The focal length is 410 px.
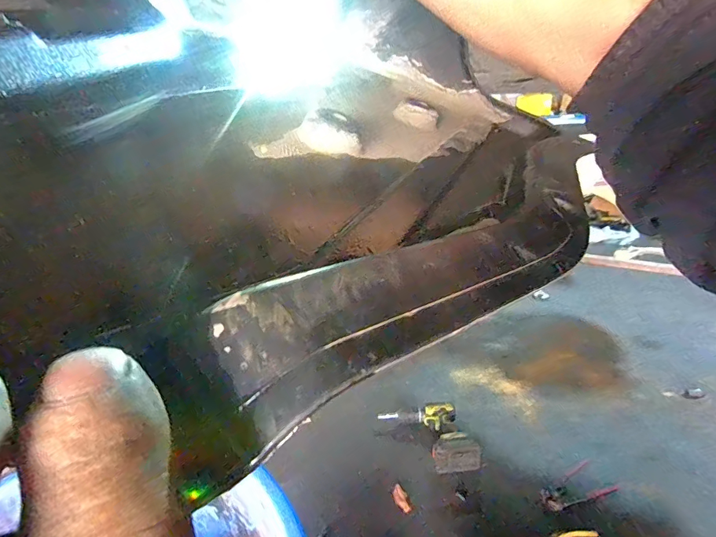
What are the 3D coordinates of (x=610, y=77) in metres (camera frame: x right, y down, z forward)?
(0.137, -0.104, 0.221)

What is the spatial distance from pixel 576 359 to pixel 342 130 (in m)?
1.75

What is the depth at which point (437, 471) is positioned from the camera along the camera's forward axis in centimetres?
102.1

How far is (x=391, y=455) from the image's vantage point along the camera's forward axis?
105.4 cm

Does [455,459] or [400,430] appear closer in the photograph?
[455,459]

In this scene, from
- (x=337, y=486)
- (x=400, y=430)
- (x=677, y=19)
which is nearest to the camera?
(x=677, y=19)

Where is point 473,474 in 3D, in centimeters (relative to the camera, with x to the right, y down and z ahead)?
(28.2, 50.4, 99.6)

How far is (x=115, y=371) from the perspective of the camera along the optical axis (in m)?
0.07

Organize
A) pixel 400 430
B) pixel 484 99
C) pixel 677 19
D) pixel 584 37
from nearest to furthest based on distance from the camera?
pixel 677 19
pixel 584 37
pixel 484 99
pixel 400 430

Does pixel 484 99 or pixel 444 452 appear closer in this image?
pixel 484 99

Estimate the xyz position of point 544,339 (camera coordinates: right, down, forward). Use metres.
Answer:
(0.824, 0.315, 1.797)

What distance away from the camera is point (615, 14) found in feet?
0.71

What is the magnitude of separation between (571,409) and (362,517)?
2.458ft

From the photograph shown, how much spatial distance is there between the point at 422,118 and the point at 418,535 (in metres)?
0.88

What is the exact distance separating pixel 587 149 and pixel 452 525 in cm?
91.5

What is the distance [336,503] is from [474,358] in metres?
0.81

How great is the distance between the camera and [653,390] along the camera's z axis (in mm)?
1353

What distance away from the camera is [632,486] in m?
1.00

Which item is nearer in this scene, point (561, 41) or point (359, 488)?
point (561, 41)

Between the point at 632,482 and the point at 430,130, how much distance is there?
1.11 meters

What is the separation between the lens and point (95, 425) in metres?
0.06

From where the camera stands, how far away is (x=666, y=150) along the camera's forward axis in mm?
211

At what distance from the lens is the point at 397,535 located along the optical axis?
0.87 metres
